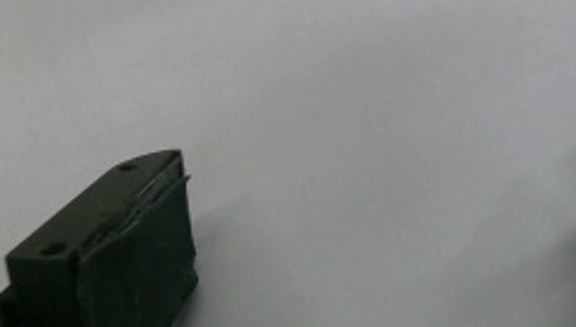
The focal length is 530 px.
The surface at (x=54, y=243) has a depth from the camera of 0.07 meters.
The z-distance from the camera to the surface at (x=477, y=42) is 0.13 meters.
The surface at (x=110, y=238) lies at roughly 0.07 meters from the camera.
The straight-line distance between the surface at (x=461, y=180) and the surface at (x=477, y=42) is 0.04 meters.
